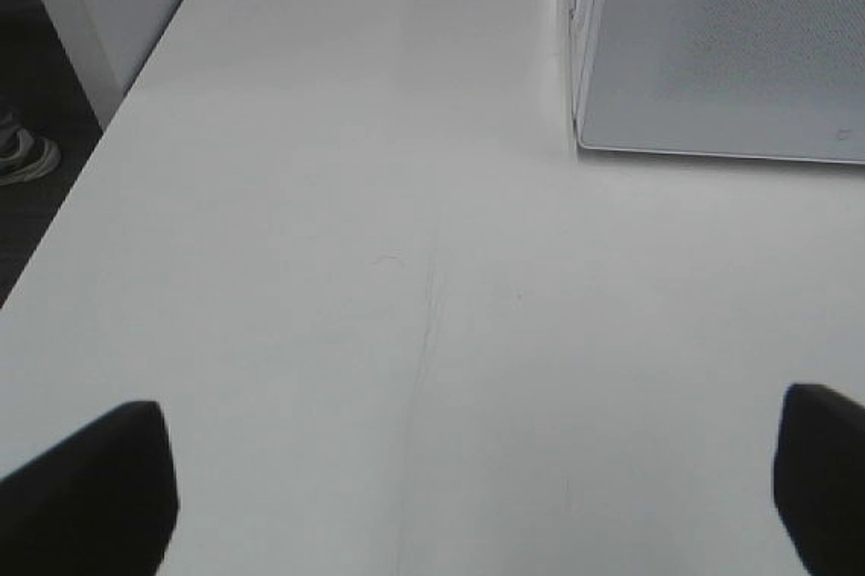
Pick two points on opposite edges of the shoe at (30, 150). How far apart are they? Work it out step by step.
Real size ~ 10.8 cm
Edges: (30, 134), (30, 180)
Apparent size = 180 - 134 = 46 px
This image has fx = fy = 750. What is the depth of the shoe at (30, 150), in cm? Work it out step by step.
Depth = focal length * real size / apparent size = 750 * 10.8 / 46 = 176.1 cm
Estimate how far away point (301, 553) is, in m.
0.348
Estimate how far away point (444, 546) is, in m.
0.351
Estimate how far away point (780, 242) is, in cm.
48.1
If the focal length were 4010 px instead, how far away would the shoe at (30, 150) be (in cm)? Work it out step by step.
Depth = focal length * real size / apparent size = 4010 * 10.8 / 46 = 941.5 cm
